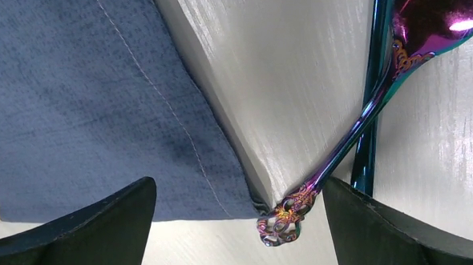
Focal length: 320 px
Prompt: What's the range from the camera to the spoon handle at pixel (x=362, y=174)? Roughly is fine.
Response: about 14 centimeters

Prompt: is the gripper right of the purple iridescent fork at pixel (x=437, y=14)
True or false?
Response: false

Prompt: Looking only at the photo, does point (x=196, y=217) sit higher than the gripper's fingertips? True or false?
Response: false

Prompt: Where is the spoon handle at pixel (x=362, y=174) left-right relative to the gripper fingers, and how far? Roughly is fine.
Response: 5 centimeters to the right

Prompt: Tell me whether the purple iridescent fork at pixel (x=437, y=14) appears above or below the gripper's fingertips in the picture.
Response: above

